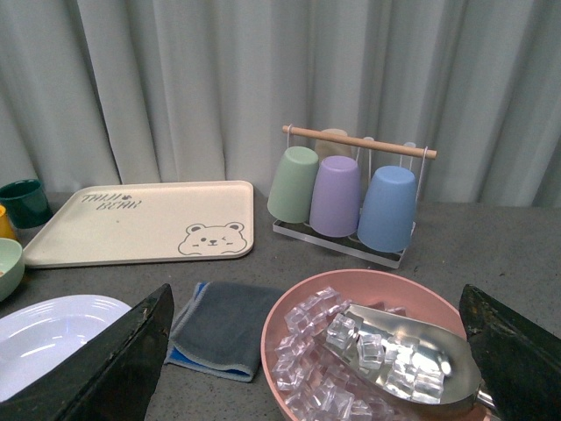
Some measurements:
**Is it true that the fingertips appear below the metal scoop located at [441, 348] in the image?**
no

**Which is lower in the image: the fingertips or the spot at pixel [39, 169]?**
the fingertips

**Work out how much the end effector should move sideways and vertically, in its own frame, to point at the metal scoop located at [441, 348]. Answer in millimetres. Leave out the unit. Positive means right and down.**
(133, 185)

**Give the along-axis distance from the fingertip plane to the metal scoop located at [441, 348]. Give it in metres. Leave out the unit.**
0.130

